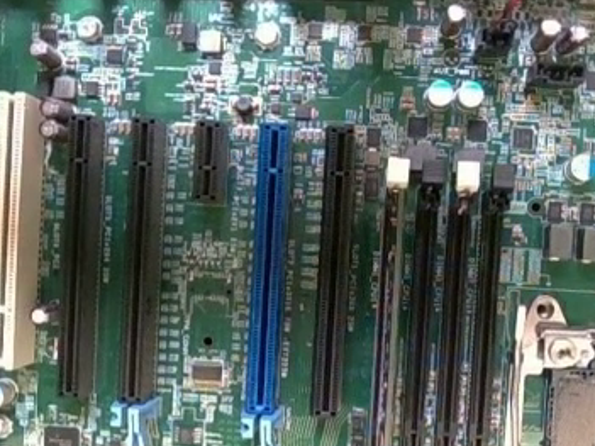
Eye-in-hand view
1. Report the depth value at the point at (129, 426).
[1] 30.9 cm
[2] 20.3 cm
[2] 20.3 cm
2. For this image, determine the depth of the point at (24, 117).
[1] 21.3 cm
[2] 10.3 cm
[1] 21.3 cm
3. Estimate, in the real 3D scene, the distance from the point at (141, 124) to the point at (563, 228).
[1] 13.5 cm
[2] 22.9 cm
[1] 13.5 cm
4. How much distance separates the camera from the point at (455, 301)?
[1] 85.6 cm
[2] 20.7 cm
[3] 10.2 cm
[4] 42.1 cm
[2] 20.7 cm
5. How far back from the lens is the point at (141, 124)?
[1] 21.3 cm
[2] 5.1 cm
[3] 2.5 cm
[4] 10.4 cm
[1] 21.3 cm
